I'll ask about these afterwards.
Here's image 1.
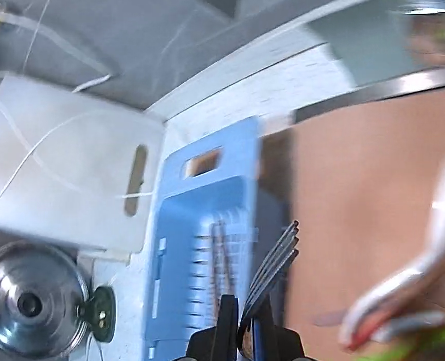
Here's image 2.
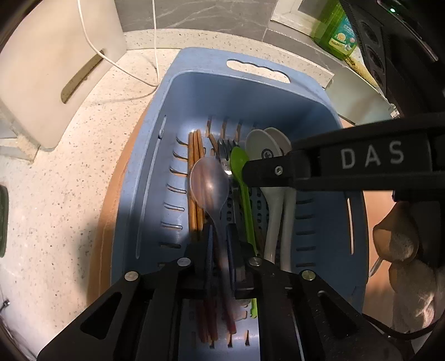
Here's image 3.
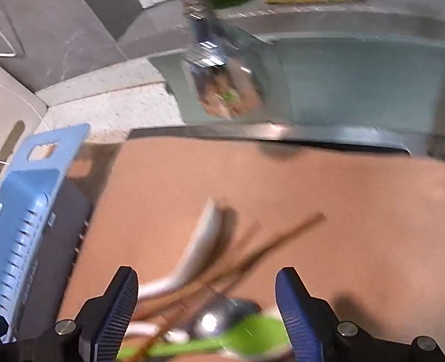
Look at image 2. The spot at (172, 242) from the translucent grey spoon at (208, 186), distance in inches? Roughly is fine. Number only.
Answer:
2
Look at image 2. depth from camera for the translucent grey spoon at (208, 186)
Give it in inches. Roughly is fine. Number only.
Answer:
6
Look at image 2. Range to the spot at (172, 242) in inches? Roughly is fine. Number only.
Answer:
6
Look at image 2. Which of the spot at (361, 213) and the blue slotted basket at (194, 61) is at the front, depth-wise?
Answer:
spot at (361, 213)
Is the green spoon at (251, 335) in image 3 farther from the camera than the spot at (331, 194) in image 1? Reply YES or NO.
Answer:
NO
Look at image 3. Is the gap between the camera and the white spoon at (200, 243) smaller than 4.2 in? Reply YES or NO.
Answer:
NO
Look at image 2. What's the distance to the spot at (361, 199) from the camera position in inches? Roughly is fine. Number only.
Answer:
4
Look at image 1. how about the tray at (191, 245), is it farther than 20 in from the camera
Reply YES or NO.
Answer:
NO
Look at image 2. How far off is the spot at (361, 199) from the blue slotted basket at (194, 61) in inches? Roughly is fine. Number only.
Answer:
8
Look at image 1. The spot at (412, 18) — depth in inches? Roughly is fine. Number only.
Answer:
5
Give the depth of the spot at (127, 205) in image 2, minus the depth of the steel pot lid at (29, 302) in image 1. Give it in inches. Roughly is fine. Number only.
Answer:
-20
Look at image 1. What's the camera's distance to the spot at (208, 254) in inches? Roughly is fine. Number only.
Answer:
16
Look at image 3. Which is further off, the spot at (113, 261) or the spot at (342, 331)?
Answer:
spot at (113, 261)
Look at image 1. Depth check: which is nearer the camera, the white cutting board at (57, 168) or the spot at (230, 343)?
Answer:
spot at (230, 343)
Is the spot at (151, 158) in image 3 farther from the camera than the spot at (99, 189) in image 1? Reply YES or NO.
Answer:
NO
